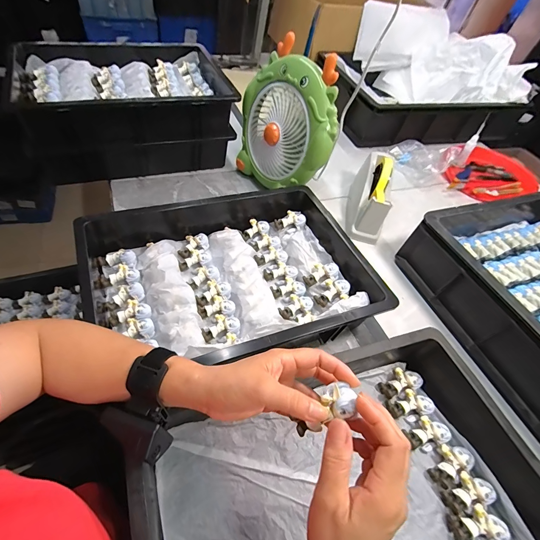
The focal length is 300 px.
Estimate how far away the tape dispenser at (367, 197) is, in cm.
67.4
